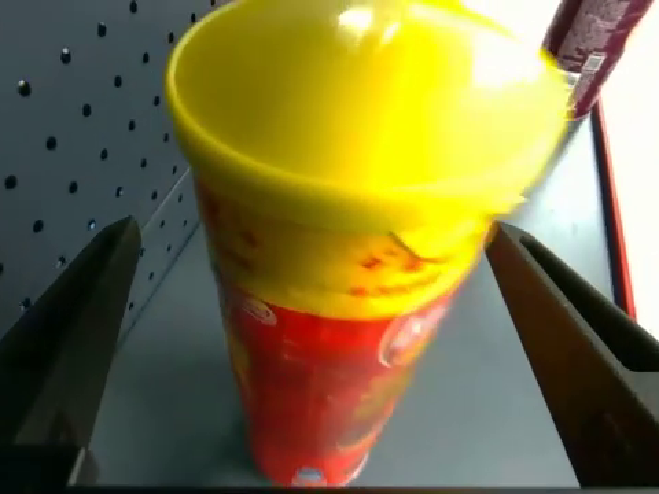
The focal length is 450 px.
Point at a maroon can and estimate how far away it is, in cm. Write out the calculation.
Position in the image: (595, 22)
Edge pixels: (552, 24), (616, 61)
Size in the image = sqrt((616 - 552)^2 + (61 - 24)^2) = 74 px
Actual size: about 6.4 cm
Distance = focal length * actual size / size in the image = 450 * 6.4 / 74 = 38.9 cm
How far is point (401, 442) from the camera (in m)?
0.239
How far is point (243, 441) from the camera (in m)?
0.243
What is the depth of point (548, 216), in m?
0.338
